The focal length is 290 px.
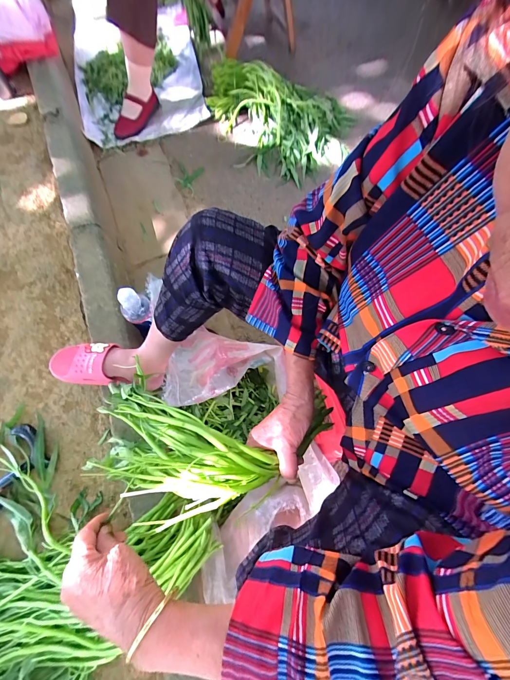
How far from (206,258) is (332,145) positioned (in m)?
0.954

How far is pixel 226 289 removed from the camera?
16.51 inches

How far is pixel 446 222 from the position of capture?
21.5 centimetres

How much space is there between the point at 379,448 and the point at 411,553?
9.0 centimetres

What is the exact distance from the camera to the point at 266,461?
1.104 feet

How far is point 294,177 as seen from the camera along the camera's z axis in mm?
1006

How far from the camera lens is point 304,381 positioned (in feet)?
1.172

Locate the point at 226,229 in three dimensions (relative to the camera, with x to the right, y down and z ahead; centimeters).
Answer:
(-3.8, -14.5, 38.4)

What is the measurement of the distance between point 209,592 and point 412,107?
75.8 cm

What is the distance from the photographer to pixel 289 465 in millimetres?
337

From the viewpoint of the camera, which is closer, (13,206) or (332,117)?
(13,206)

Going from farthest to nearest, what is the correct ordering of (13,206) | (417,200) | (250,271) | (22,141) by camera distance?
(22,141)
(13,206)
(250,271)
(417,200)

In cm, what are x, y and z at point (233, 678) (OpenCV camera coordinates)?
(-1.6, 25.2, 21.8)

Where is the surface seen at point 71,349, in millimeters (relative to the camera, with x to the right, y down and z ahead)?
(-402, 21, 642)

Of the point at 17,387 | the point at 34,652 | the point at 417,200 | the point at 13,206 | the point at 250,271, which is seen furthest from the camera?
the point at 13,206

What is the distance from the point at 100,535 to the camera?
0.306 m

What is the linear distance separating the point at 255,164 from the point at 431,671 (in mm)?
1207

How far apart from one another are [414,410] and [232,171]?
3.372 feet

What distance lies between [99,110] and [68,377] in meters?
1.071

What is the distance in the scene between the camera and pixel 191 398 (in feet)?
2.142

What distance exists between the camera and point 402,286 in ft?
0.821

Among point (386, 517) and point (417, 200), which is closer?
point (417, 200)

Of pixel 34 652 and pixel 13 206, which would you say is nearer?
pixel 34 652
